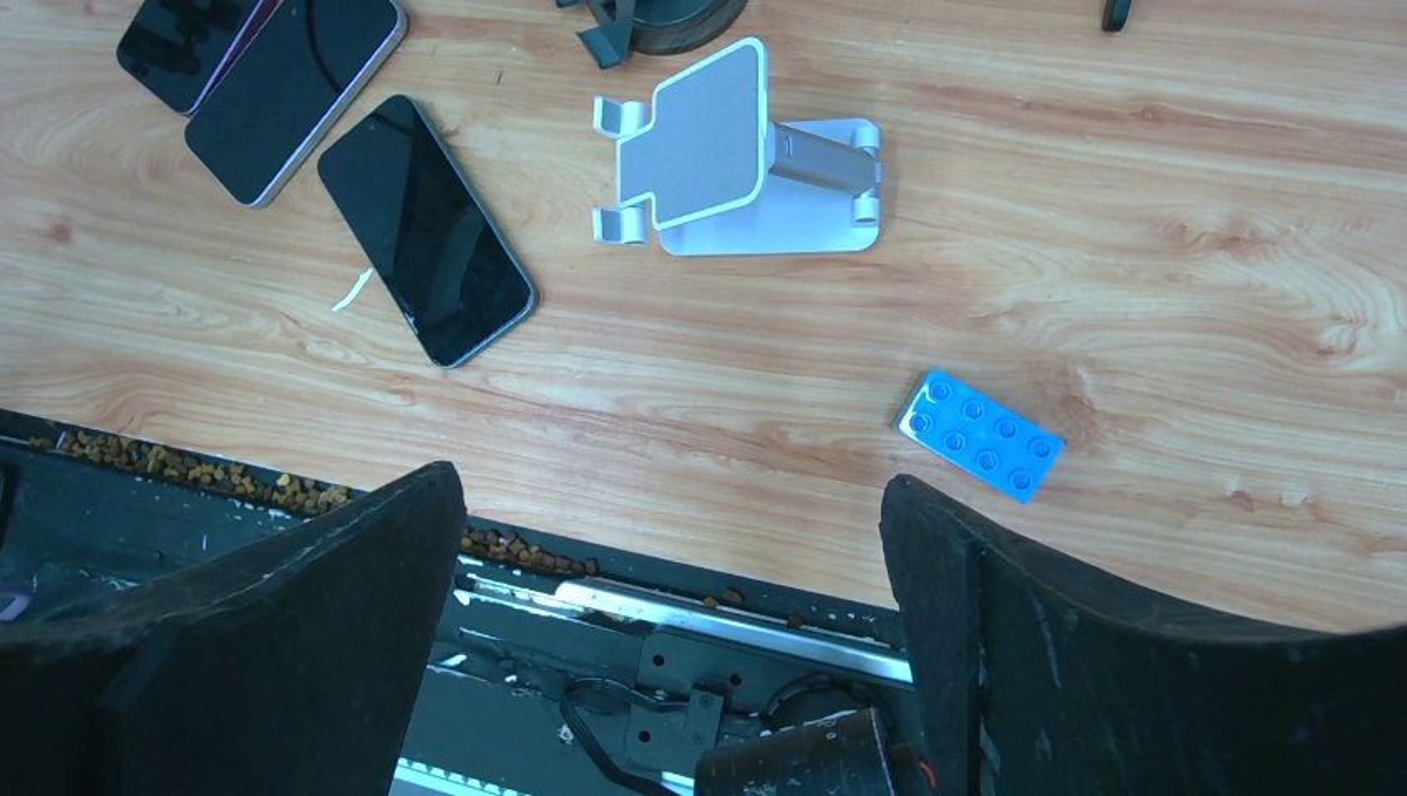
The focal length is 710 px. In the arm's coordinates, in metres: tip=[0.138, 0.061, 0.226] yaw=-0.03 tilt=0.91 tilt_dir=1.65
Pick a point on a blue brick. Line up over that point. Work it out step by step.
Blue brick: at (954, 422)
Spot straight below the gripper: (751, 440)
Error right in the picture: about 0.092 m
Error up in the picture: about 0.010 m
Picture right, in the arm's axes = (cos(yaw), sin(yaw)) = (cos(-0.03), sin(-0.03)) = (1.000, -0.030)
Picture up, in the arm's axes = (-sin(yaw), cos(yaw)) = (0.030, 1.000)
Move = error right * picture right + error up * picture up = 0.092 * (1.000, -0.030) + 0.010 * (0.030, 1.000) = (0.092, 0.007) m
Target = tip + move = (0.138, 0.061) + (0.092, 0.007) = (0.230, 0.068) m
Length of the move = sqrt(0.092^2 + 0.007^2) = 0.092 m
Lined up before moving (within 0.02 m)? 0.092 >= 0.02, so no
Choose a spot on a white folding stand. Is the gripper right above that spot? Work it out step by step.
White folding stand: at (759, 186)
Spot straight below the gripper: (751, 440)
Error right in the picture: about 0.012 m
Error up in the picture: about 0.099 m
Picture right, in the arm's axes = (cos(yaw), sin(yaw)) = (cos(-0.03), sin(-0.03)) = (1.000, -0.030)
Picture up, in the arm's axes = (-sin(yaw), cos(yaw)) = (0.030, 1.000)
Move = error right * picture right + error up * picture up = 0.012 * (1.000, -0.030) + 0.099 * (0.030, 1.000) = (0.015, 0.099) m
Target = tip + move = (0.138, 0.061) + (0.015, 0.099) = (0.153, 0.160) m
Length of the move = sqrt(0.015^2 + 0.099^2) = 0.100 m
Lined up (within 0.02 m)? 0.100 >= 0.02, so no
